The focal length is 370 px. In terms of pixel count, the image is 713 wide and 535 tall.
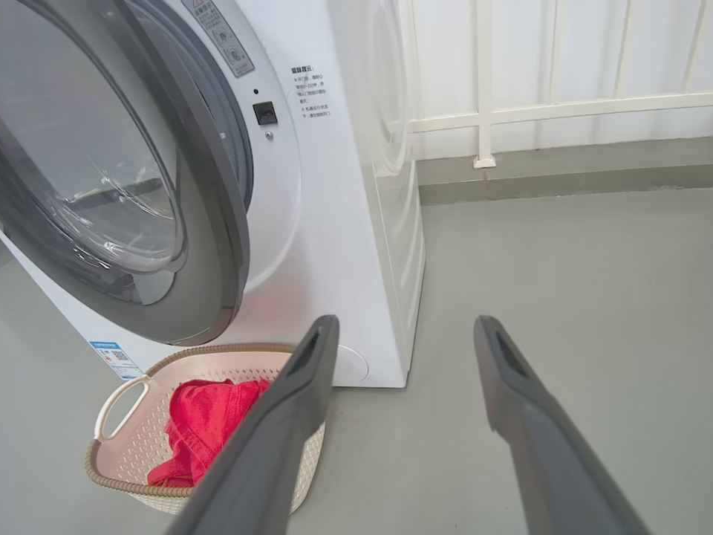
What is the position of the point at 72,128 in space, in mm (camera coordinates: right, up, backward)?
(-349, 171, -471)

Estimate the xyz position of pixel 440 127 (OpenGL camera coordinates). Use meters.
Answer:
(0.265, 0.447, -1.140)

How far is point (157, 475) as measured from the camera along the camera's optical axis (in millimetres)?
460

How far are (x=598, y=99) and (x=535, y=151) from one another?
0.800 feet

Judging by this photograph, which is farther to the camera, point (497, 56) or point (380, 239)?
point (497, 56)

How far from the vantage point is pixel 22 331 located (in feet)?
3.476

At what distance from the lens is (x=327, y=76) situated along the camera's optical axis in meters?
0.351

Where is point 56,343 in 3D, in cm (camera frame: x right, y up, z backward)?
(-75.3, -19.2, -97.1)

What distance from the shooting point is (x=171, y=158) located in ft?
1.012

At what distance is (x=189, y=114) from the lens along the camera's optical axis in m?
0.293

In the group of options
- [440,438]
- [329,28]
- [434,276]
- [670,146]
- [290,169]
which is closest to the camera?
[329,28]

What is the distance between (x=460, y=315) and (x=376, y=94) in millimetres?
462

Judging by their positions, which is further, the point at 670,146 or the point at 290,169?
the point at 670,146

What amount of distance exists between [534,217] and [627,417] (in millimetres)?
646

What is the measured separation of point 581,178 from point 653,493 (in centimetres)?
91.5

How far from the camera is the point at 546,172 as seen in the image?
1089 mm

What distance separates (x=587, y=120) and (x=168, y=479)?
1436 millimetres

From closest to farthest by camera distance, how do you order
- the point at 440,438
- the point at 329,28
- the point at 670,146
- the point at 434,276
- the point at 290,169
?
the point at 329,28 → the point at 290,169 → the point at 440,438 → the point at 434,276 → the point at 670,146

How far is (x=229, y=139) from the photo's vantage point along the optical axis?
42.2 cm

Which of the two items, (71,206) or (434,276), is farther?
(434,276)

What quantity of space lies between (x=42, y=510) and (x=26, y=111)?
59.1cm

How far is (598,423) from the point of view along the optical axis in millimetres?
490

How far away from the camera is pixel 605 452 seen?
45.4 cm
